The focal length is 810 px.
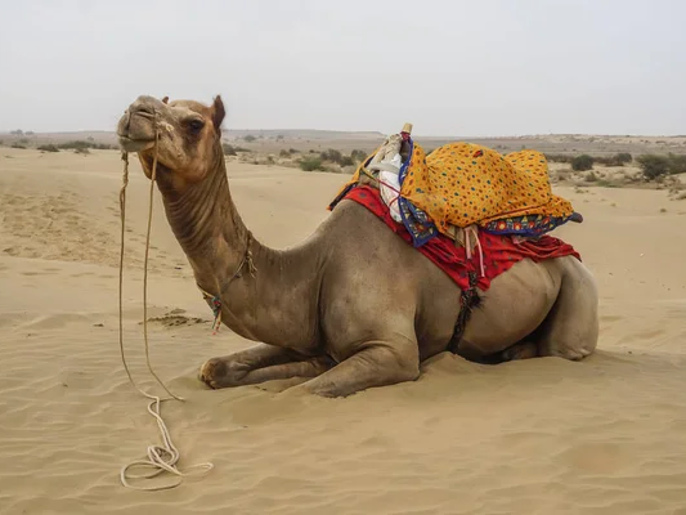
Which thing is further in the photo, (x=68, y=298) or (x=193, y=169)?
(x=68, y=298)

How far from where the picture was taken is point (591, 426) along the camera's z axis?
442cm

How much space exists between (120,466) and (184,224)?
4.67 ft

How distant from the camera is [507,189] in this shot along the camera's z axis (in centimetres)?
610

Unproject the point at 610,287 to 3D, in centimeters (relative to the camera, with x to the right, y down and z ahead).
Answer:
(458, 52, 1385)

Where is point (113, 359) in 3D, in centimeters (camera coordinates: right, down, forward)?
(-184, 82, 647)

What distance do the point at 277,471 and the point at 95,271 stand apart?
887 cm

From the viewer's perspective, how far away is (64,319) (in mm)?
8163

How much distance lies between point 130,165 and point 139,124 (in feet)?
83.4

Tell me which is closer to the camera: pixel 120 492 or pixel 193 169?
pixel 120 492

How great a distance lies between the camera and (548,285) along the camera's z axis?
6.00 meters

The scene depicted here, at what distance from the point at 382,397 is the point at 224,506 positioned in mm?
1687

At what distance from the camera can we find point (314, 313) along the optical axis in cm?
533

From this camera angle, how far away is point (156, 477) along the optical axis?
3856 millimetres

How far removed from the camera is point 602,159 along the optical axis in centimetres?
4544

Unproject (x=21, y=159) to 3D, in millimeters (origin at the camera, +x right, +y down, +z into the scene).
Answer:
(-11153, -3413, 27887)

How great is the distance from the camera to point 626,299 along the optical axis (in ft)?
41.7

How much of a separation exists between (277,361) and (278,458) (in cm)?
178

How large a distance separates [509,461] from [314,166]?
29370mm

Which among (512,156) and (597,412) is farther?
(512,156)

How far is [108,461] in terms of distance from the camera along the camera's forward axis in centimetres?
405

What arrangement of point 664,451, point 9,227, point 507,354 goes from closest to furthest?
point 664,451
point 507,354
point 9,227

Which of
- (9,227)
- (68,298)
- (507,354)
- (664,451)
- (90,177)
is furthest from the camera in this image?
(90,177)
